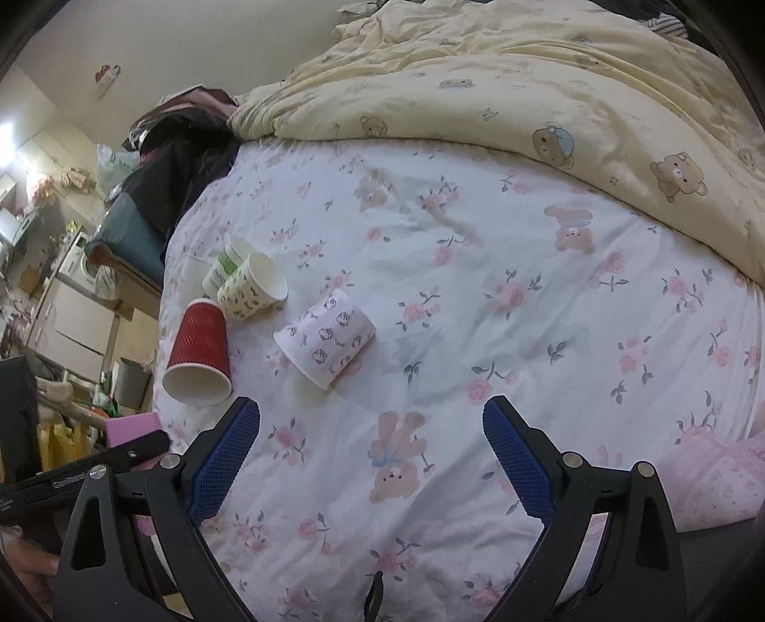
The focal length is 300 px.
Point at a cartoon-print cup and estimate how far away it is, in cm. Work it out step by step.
Pixel: (330, 333)
Edge pixels: (295, 365), (357, 307)
Span in the image = √((357 - 295)² + (365 - 307)²) = 85 px
Real span ≈ 7.0 cm
Distance from the camera = focal length × real span / span in the image = 300 × 7.0 / 85 = 24.7 cm
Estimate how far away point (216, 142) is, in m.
0.909
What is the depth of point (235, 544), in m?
0.225
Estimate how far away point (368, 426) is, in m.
0.247
